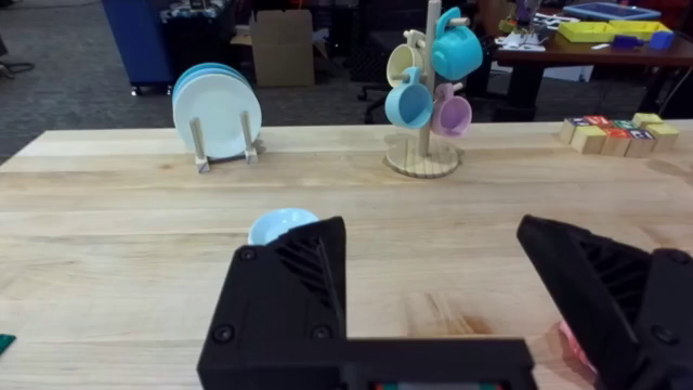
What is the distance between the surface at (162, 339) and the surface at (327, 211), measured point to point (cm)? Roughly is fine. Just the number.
22
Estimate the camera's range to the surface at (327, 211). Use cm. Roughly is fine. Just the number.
47
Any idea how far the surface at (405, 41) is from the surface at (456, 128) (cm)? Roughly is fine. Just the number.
198
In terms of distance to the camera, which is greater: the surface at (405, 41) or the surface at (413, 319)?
surface at (405, 41)
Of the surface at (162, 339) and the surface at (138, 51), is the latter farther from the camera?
yes
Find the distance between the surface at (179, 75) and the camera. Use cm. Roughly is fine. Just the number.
315
